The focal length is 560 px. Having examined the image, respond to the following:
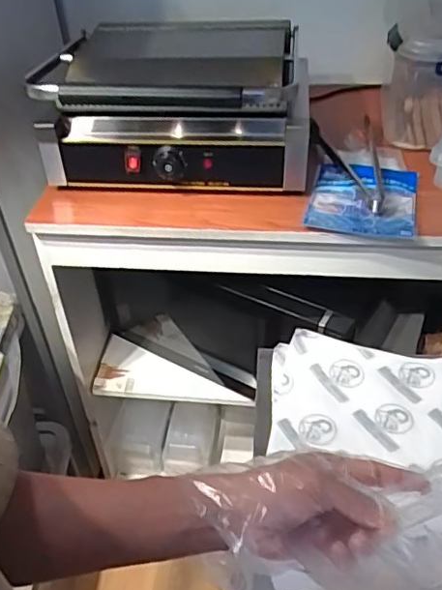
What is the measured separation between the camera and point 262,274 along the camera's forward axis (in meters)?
0.93

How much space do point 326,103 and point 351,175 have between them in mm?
361

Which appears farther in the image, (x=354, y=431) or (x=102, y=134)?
(x=102, y=134)

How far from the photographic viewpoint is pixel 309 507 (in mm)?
396

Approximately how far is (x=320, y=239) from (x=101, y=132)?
0.39 m

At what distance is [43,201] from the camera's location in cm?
94.0

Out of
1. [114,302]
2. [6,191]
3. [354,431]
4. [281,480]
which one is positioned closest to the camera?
[281,480]

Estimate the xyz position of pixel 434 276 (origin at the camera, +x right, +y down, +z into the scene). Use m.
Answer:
(0.340, -0.030, 0.899)

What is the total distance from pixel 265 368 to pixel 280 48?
1.899 feet

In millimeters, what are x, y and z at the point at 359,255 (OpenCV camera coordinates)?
(215, -61, 876)

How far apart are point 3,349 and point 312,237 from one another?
1.710 feet

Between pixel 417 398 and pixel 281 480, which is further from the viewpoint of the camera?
pixel 417 398

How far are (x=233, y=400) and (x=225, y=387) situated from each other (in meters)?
0.03

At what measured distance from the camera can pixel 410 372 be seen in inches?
27.86

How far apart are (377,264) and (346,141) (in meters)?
0.30

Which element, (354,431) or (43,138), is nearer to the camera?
(354,431)

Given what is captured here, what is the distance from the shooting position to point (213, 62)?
0.89 metres

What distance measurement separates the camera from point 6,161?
99.2 cm

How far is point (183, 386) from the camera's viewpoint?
3.973 ft

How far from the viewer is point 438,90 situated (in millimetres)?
962

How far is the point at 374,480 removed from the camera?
1.458 ft

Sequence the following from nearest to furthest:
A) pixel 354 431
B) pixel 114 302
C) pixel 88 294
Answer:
1. pixel 354 431
2. pixel 88 294
3. pixel 114 302

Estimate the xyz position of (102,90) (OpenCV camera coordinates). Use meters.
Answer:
(-0.165, -0.284, 0.772)
